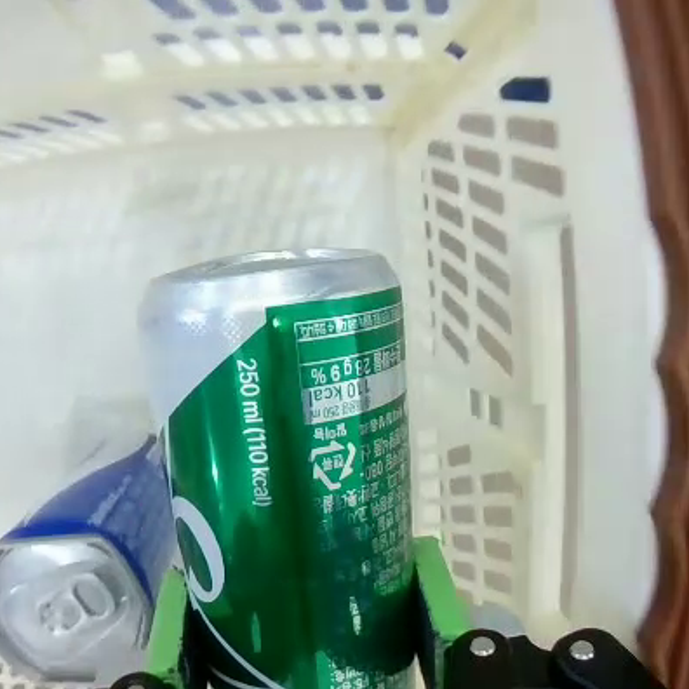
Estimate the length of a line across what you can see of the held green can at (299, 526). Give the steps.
Actual size ≈ 4.7 cm
Endpoints: (176, 532), (411, 521)
Size in pixels = √((411 − 176)² + (532 − 521)²) = 235 px
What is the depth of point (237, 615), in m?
0.12
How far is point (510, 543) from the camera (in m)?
0.19
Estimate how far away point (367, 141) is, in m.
0.27
